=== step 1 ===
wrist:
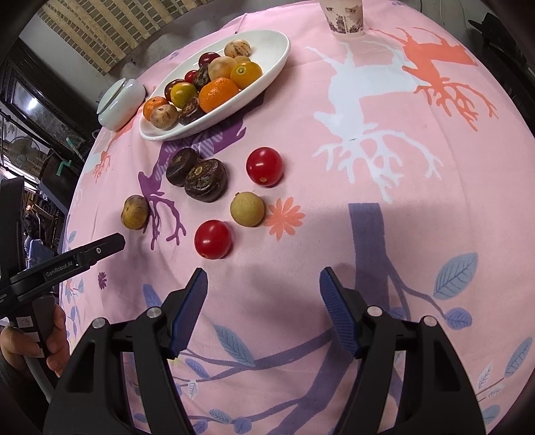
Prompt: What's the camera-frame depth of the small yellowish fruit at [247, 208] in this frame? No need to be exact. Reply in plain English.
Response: Relative to the camera, the small yellowish fruit at [247, 208] sits at a depth of 0.15 meters.

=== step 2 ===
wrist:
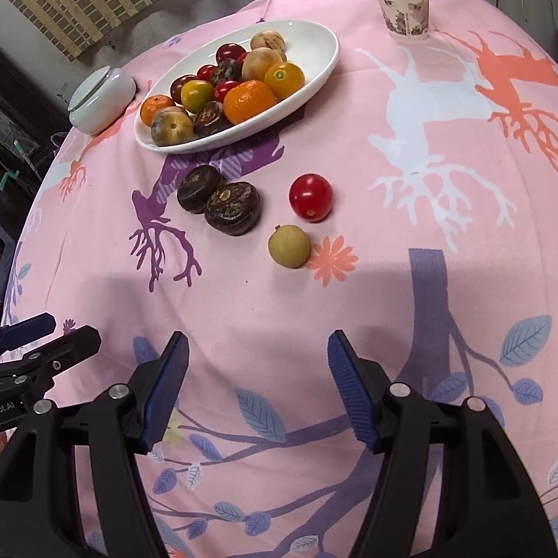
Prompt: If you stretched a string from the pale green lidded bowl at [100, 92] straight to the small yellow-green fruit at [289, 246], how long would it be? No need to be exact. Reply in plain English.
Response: Between the pale green lidded bowl at [100, 92] and the small yellow-green fruit at [289, 246], the distance is 0.43 meters.

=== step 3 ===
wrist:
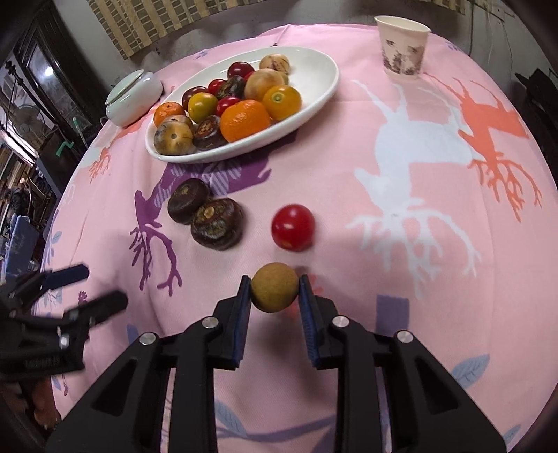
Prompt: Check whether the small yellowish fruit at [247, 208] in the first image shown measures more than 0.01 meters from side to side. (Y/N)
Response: Y

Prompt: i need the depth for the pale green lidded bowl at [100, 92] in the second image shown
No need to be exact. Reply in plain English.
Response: The pale green lidded bowl at [100, 92] in the second image shown lies at roughly 0.34 meters from the camera.

